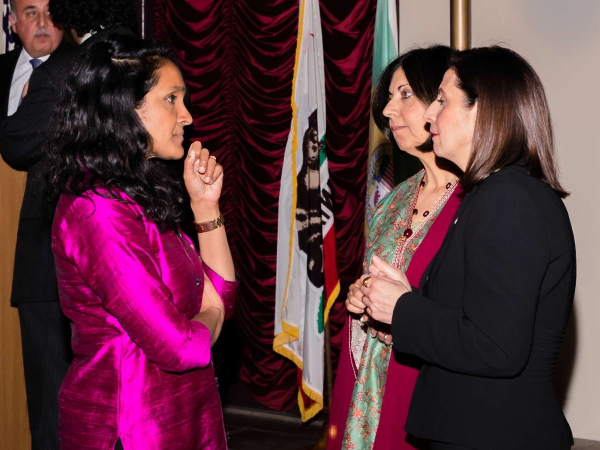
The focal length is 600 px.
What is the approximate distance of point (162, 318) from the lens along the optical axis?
1302 millimetres

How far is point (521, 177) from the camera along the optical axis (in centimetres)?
126

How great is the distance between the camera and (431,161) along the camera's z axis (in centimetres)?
211

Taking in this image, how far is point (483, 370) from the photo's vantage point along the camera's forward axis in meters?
1.22

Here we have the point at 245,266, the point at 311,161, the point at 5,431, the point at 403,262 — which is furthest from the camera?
the point at 245,266

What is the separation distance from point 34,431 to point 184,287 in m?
1.29

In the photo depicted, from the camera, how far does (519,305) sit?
1.18 metres

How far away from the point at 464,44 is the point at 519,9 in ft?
3.02

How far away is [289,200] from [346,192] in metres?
0.45

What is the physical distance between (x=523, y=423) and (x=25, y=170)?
2.18 m

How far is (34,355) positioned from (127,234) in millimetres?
1303

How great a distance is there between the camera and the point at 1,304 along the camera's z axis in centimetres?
241

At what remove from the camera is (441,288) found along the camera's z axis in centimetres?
136

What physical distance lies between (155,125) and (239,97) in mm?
2607

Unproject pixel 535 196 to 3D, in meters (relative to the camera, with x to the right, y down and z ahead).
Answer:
(0.49, -0.06, 1.25)

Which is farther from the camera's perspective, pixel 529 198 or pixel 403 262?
pixel 403 262

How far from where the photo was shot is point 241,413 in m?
4.24

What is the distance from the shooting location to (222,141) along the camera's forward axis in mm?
4123

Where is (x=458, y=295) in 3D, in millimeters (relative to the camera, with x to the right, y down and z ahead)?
(347, 154, 1316)

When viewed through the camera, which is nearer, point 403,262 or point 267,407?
point 403,262

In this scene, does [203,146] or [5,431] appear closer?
[5,431]

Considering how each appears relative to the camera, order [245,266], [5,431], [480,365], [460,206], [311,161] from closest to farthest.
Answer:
[480,365]
[460,206]
[5,431]
[311,161]
[245,266]

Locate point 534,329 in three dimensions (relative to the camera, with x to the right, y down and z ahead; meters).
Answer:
(0.50, 0.22, 1.28)
